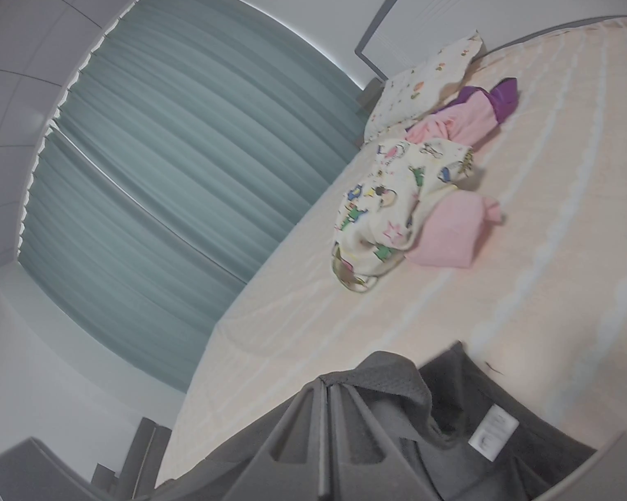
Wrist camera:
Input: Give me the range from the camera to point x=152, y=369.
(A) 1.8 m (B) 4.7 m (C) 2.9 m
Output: A
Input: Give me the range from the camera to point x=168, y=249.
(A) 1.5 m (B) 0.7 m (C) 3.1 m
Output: A
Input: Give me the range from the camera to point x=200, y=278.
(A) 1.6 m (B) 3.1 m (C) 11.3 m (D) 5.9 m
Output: A
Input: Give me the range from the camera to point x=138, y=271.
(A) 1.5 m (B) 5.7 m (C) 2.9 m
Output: A
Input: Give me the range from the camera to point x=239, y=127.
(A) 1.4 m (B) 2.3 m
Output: A
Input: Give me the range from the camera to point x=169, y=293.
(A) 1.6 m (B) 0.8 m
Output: A
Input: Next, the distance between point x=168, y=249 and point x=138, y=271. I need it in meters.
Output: 0.4 m.
